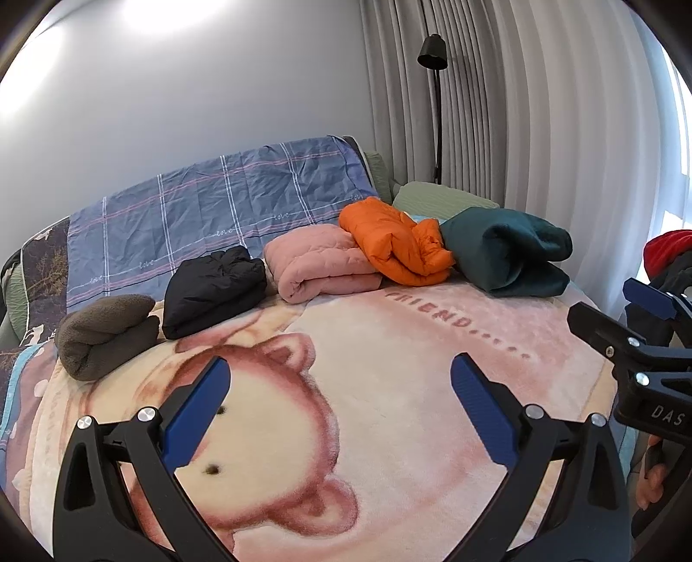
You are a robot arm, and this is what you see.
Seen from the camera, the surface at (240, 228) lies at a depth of forty inches.
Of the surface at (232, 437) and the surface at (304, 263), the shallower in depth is the surface at (232, 437).
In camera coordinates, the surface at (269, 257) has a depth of twenty-two inches.
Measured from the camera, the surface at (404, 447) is nine inches away.
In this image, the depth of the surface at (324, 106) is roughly fifty inches.
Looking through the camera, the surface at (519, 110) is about twenty-nine inches away.
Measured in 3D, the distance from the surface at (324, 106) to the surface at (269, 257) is forty-seven inches.
